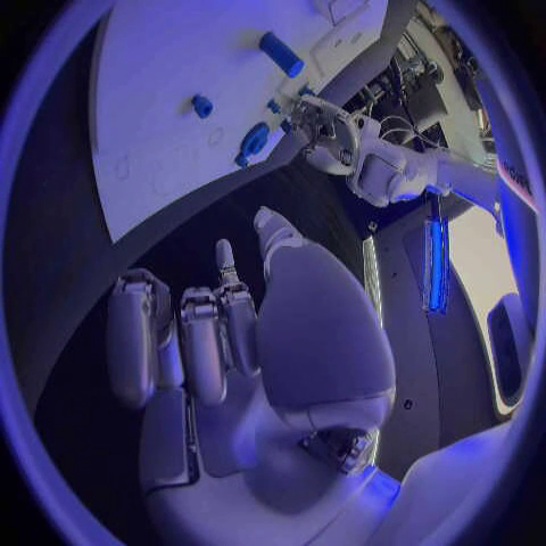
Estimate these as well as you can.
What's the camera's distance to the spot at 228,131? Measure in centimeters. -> 17.0 cm
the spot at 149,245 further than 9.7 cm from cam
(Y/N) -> Y
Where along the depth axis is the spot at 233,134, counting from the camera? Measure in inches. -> 7.4 in
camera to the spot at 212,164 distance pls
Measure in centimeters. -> 20.6 cm
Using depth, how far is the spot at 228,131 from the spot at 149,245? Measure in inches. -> 8.2 in
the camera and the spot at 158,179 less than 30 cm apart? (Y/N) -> Y
